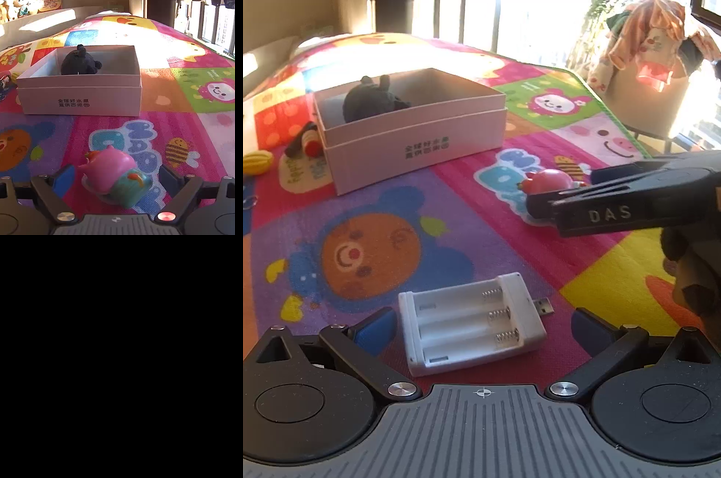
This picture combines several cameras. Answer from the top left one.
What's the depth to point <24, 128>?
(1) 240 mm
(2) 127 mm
1
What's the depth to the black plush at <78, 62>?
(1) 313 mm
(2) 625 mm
1
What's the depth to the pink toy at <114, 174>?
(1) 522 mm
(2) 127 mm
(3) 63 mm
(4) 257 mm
2
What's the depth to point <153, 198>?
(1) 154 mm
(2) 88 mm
1
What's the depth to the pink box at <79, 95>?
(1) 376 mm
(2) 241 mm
2
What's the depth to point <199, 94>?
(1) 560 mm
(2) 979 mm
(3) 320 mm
3
